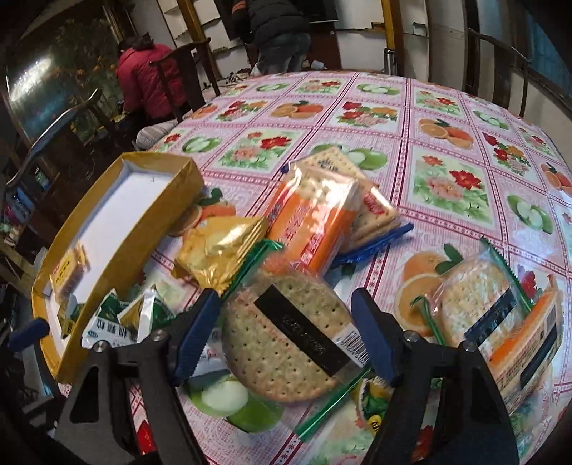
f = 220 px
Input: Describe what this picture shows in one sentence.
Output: A black gripper is over a table with a fruit-and-flower patterned tablecloth, where packaged snacks lie in a pile and around a yellow-sided box, with people and chairs in the background.
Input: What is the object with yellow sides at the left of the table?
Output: It is an open, shallow box with a white inside and a few small packets in it.
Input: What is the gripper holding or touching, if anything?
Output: A clear packet of round crackers
Input: When you look at this picture and think about how far things are from the camera, which would you say is nearer, the pink fruit-and-flower cloth at pixel <447, 143> or the round cracker pack at pixel <286, 333>? Tell me briefly.
Output: Looks like the round cracker pack.
Input: Measured from the camera, is pixel <303, 314> farther than pixel <260, 100>?
Output: Nope.
Input: Where along the depth axis is pixel <116, 238>, counting from the camera? Answer in a sentence.
Output: It's about 22.8 centimetres away.
